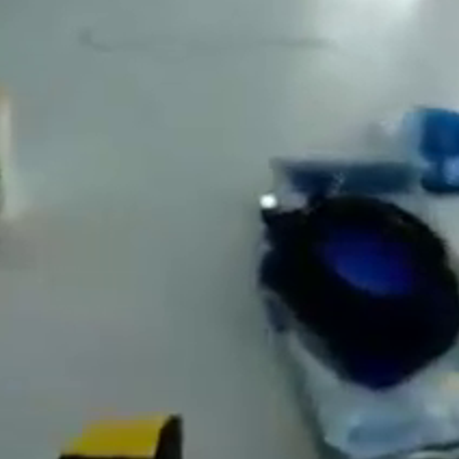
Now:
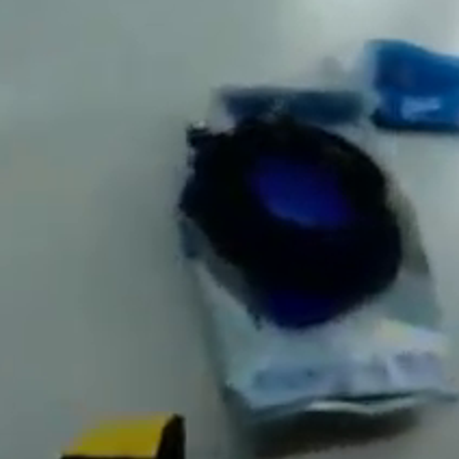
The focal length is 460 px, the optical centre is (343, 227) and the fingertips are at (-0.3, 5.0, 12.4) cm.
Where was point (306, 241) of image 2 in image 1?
[380, 308]
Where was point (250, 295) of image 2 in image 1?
[335, 361]
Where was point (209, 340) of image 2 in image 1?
[303, 405]
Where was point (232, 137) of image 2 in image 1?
[308, 215]
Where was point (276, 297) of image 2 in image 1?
[357, 361]
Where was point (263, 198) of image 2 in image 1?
[339, 270]
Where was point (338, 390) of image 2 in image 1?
[428, 441]
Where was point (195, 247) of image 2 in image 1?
[283, 321]
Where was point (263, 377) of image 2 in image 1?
[357, 434]
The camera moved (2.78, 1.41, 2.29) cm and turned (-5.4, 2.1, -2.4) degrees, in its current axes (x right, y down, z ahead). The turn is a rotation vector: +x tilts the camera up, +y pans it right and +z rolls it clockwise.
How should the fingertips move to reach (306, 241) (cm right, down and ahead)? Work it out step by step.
Same point in image 1: (380, 308)
Lens distortion: small
With the camera's turn undone = (380, 308) rotated by (5.4, -2.1, 2.4) degrees = (360, 265)
Disparity in x = 360 - 306 = 54 px
Pixels from centre = 360 - 343 = 17 px
Depth = (focal length * move right - pixels from centre * move ahead) / disparity = (460 * 2.78 - 17 * 2.29) / 54 = (1278.8 - 38.93) / 54 = 1239.87 / 54 = 23.0 cm
Right of the camera = (x - centre x) * depth / focal length = (306 - 343) * 23.0 / 460 = -1.9 cm
Down from the camera = (y - centre y) * depth / focal length = (241 - 227) * 23.0 / 460 = 0.7 cm
Offset = (right, down, depth) - fingertips = (-1.9, 0.7, 23.0) - (-0.3, 5.0, 12.4) = (-1.6, -4.3, 10.6) cm
Between the fingers? no
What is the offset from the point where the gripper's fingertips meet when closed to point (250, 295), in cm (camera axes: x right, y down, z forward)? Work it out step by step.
Same point in image 1: (335, 361)
Lens distortion: small
With the camera's turn undone = (335, 361) rotated by (5.4, -2.1, 2.4) degrees = (314, 314)
Disparity in x = 314 - 250 = 64 px
Pixels from centre = 314 - 343 = -29 px
Depth = (focal length * move right - pixels from centre * move ahead) / disparity = (460 * 2.78 - (-29) * 2.29) / 64 = (1278.8 - (-66.41)) / 64 = 1345.21 / 64 = 21.0 cm
Right of the camera ≈ -4.4 cm
Down from the camera ≈ 3.2 cm
Offset = (right, down, depth) - fingertips = (-4.4, 3.2, 21.0) - (-0.3, 5.0, 12.4) = (-4.1, -1.8, 8.6) cm
Between the fingers? no
